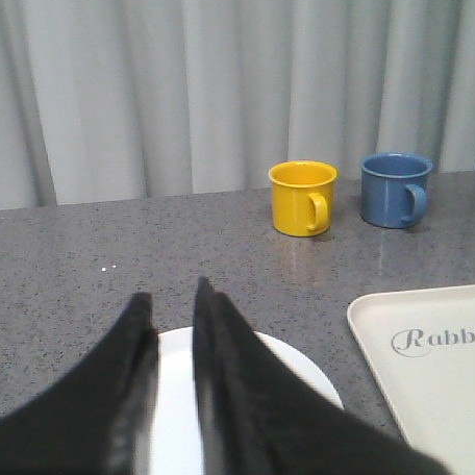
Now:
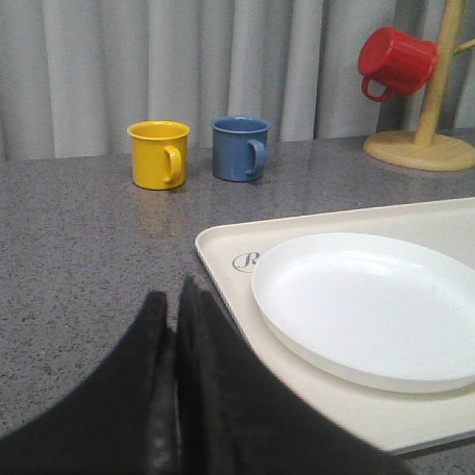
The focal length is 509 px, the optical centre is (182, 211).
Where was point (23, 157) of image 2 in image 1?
[162, 192]
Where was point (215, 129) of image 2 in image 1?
[365, 171]
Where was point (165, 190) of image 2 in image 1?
[307, 237]
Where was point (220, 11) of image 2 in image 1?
[372, 36]
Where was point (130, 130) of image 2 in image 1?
[271, 174]
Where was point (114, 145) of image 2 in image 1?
[251, 177]
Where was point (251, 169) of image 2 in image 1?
[408, 216]
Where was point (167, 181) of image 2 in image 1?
[310, 229]
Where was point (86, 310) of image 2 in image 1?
hidden
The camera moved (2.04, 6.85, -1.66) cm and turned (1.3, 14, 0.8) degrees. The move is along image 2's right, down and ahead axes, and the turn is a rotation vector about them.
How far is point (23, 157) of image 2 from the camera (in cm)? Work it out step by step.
Same point in image 1: (162, 192)
Lens distortion: small
Corrected for the turn = (162, 192) rotated by (-1.3, -14, -0.8) degrees = (33, 204)
Shift in y = 204 - 157 = 47 px
Pixels from centre = 204 - 211 = -7 px
Depth = (focal length * move down - pixels from centre * move ahead) / shift = (509 * 6.85 - (-7) * (-1.66)) / 47 = (3486.65 - 11.62) / 47 = 3475.03 / 47 = 73.9 cm
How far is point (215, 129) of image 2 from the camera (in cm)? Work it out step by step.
Same point in image 1: (365, 171)
Lens distortion: small
Corrected for the turn = (365, 171) rotated by (-1.3, -14, -0.8) degrees = (233, 183)
Shift in y = 183 - 129 = 54 px
Pixels from centre = 183 - 211 = -28 px
Depth = (focal length * move down - pixels from centre * move ahead) / shift = (509 * 6.85 - (-28) * (-1.66)) / 54 = (3486.65 - 46.48) / 54 = 3440.17 / 54 = 63.7 cm
